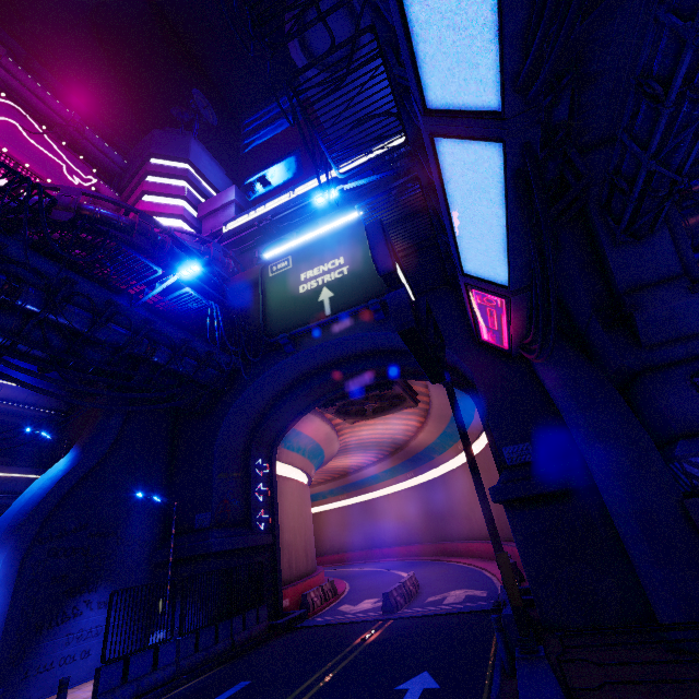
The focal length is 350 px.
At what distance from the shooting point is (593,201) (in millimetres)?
10484

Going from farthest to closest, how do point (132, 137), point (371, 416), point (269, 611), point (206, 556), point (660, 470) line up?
point (132, 137) > point (371, 416) > point (269, 611) > point (206, 556) > point (660, 470)

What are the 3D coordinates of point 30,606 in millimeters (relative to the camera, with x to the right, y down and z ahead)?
(-10926, 8797, 11953)

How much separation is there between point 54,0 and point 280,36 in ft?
92.7

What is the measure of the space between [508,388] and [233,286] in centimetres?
1669

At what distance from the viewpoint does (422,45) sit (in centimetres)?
510

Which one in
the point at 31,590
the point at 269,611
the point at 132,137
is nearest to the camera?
the point at 31,590

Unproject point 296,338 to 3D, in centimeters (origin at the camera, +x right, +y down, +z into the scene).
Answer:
(-282, -61, 1861)

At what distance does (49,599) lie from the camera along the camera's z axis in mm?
12484

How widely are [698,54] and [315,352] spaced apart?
613 inches

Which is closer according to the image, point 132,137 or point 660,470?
point 660,470

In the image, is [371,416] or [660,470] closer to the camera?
[660,470]

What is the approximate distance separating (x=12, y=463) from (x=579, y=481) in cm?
2672

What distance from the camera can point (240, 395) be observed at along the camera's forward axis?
61.1 ft

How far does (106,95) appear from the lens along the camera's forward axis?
53.7 metres

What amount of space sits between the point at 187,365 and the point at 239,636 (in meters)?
11.7

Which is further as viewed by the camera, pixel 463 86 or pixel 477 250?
pixel 477 250

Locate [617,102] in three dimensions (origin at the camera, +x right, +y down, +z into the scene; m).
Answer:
(7.51, -6.93, 9.79)

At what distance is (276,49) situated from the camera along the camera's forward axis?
24.5 ft

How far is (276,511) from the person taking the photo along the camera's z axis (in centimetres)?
2059

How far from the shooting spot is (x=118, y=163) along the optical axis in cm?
3191

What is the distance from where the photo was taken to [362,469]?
4875 centimetres

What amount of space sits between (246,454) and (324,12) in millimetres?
19118
